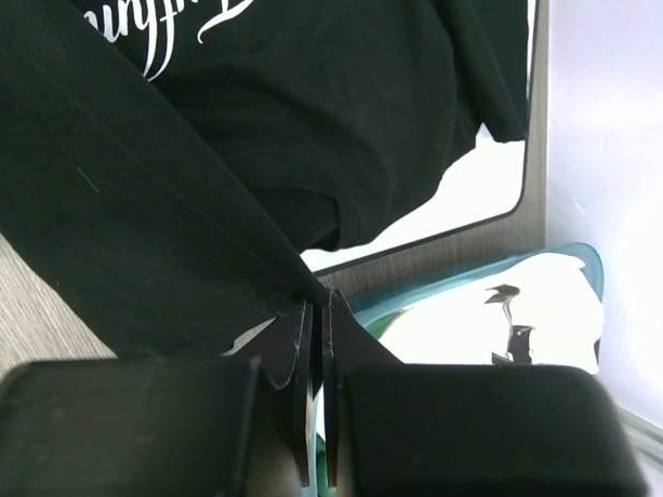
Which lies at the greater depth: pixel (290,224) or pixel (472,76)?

It would be pixel (472,76).

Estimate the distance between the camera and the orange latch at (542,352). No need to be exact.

I can't tell, because I don't see any orange latch.

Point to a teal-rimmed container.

(542,271)

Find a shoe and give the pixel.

There isn't a shoe in this view.

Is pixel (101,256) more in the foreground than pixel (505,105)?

Yes.

